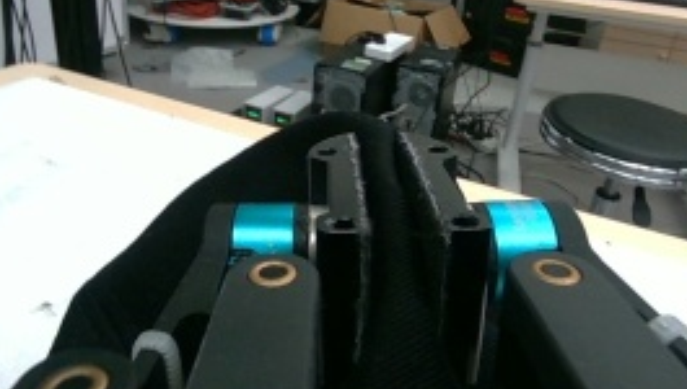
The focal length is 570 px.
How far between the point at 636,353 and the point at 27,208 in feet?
1.37

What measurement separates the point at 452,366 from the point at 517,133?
5.972ft

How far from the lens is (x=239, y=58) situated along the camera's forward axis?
2.58 metres

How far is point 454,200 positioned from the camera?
8.9cm

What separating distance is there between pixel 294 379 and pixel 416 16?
264.2 cm

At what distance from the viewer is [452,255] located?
0.08 meters

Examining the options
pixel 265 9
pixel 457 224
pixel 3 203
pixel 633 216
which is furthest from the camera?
pixel 265 9

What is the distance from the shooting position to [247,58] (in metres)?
2.59

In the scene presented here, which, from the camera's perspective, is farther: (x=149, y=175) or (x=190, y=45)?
(x=190, y=45)

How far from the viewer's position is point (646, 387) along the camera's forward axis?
5.4cm

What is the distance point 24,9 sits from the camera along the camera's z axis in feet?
3.62

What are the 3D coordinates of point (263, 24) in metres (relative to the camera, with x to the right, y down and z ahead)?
(-0.408, -0.860, 2.788)

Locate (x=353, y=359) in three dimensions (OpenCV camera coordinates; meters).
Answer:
(0.001, 0.024, 0.084)

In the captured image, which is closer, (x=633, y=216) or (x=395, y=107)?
(x=633, y=216)

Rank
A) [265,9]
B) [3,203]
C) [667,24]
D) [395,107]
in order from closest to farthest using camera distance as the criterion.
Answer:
[3,203] < [667,24] < [395,107] < [265,9]

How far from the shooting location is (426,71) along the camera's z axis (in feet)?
5.51

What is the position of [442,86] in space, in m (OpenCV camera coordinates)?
(0.295, -0.324, 1.691)

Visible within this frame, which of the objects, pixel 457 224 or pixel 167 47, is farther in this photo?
pixel 167 47

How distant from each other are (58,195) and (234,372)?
405 mm

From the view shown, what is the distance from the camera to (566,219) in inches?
3.35

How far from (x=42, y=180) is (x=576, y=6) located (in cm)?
121.6

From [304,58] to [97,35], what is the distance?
1398 mm

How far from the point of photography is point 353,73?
1.55 m
